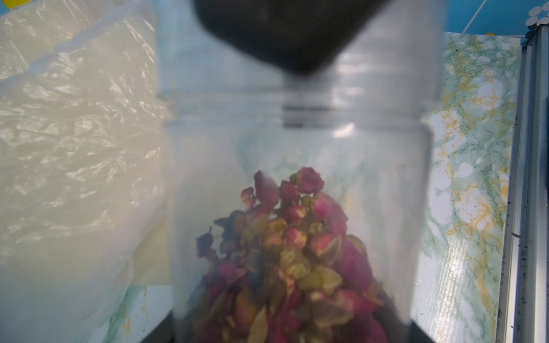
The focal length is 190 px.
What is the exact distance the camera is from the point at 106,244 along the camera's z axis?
0.101m

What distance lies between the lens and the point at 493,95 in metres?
0.356

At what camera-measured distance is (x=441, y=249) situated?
0.249 m

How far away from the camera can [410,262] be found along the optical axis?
9.70 inches

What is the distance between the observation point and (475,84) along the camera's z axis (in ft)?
1.235

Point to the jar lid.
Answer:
[391, 53]

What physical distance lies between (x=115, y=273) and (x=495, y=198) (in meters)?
0.424

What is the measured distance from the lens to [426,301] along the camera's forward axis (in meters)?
0.227

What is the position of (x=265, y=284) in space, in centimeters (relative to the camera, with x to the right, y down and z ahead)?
(-0.9, 5.5, 9.2)

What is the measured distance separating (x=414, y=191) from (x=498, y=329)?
0.505ft

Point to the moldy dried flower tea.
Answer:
(296, 252)

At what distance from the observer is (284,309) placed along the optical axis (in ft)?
0.233

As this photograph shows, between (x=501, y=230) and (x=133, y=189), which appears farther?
(x=501, y=230)

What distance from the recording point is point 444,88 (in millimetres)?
384

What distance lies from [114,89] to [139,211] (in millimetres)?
63

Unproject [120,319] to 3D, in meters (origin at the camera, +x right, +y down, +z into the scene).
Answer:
(-0.228, 0.208, 0.269)

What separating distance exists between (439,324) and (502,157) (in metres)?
0.254

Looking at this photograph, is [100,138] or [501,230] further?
[501,230]

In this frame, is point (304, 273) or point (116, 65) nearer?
point (304, 273)
